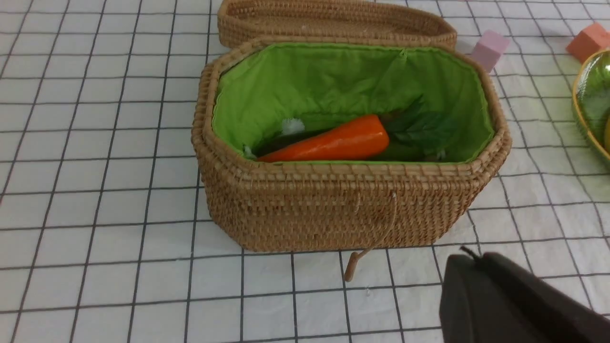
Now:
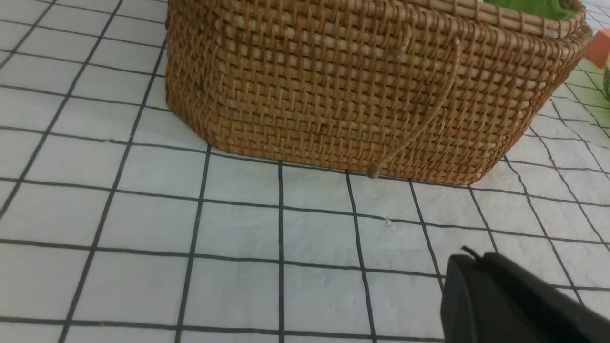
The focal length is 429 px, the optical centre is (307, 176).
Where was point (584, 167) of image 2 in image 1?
[534, 204]
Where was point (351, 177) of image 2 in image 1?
[343, 254]
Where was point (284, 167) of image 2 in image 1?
[294, 256]
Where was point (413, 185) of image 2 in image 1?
[389, 251]
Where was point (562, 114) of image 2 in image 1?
[528, 141]
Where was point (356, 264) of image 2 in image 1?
[345, 330]
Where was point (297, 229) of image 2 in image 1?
[305, 309]
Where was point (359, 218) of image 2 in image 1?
[347, 291]
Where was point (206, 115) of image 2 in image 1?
[237, 236]
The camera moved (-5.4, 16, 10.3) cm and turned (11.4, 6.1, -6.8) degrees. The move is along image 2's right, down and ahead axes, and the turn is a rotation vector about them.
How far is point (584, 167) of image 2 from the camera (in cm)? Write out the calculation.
Same point in image 1: (534, 204)
Lens distortion: small
Without the rotation = (534, 204) rotated by (-11.4, -6.1, 6.8) degrees = (476, 313)
Parallax in y = 313 - 167 = 146 px
Pixels from centre = 313 - 176 = 137 px
Depth = (focal length * move down - pixels from centre * move ahead) / parallax = (429 * 16 - 137 * 10.3) / 146 = (6864 - 1411.1) / 146 = 5452.9 / 146 = 37.3 cm
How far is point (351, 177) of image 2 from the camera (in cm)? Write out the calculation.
Same point in image 1: (343, 254)
Lens distortion: small
Without the rotation = (343, 254) rotated by (-11.4, -6.1, 6.8) degrees = (283, 348)
Parallax in y = 348 - 177 = 171 px
Pixels from centre = 348 - 176 = 172 px
Depth = (focal length * move down - pixels from centre * move ahead) / parallax = (429 * 16 - 172 * 10.3) / 171 = (6864 - 1771.6) / 171 = 5092.4 / 171 = 29.8 cm
